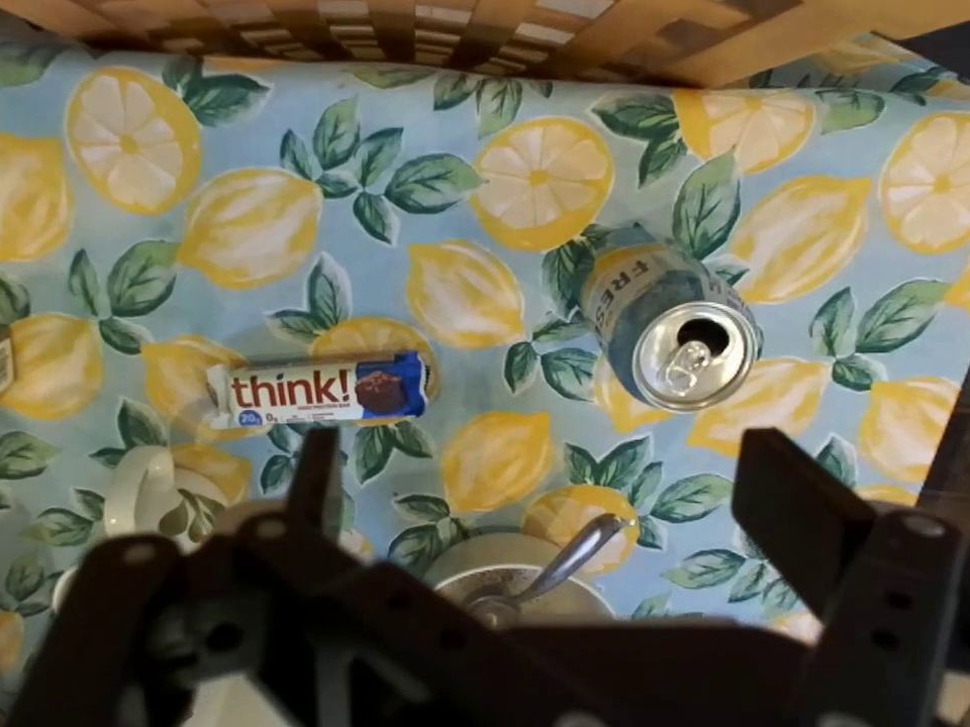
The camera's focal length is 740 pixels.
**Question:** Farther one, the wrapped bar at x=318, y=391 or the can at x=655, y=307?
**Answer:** the wrapped bar

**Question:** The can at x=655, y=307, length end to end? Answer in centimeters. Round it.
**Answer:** approx. 9 cm

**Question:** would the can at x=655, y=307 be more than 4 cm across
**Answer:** yes

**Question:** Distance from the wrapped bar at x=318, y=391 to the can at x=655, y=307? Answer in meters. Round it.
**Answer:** approx. 0.21 m

